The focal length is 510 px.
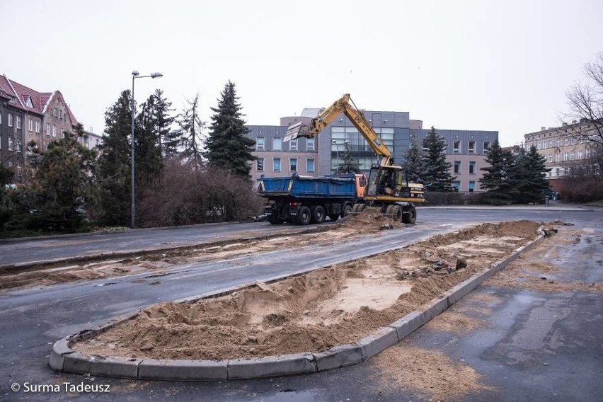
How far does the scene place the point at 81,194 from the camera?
23.5 metres

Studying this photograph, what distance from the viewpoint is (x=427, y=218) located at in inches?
1436

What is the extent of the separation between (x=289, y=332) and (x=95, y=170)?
836 inches

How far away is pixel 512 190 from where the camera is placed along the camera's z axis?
61.8 m

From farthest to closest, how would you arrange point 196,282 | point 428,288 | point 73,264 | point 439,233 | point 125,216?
1. point 125,216
2. point 439,233
3. point 73,264
4. point 196,282
5. point 428,288

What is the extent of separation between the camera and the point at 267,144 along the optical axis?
7469 cm

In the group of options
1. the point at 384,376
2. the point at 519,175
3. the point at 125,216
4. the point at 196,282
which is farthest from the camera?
the point at 519,175

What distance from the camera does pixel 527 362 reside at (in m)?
5.71

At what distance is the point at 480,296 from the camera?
918 cm

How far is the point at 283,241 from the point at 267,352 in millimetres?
13324

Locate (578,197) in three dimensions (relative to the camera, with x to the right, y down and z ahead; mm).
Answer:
(34324, -395, 63125)

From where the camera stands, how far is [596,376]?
5277 millimetres

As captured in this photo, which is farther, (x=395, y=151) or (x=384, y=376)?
(x=395, y=151)

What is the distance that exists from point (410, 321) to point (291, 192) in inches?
802

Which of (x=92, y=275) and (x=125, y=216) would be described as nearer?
(x=92, y=275)

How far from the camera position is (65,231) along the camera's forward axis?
24.3m

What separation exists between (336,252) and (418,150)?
54410 mm

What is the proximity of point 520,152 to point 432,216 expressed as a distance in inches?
1650

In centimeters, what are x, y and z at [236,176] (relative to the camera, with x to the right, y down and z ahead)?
(-454, -170, 3538)

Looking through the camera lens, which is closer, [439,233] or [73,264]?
[73,264]

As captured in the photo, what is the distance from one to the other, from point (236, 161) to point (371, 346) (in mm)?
35971

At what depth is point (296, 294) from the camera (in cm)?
878

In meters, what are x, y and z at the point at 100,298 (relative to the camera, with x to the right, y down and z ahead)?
(-3.53, 1.71, 8.98)
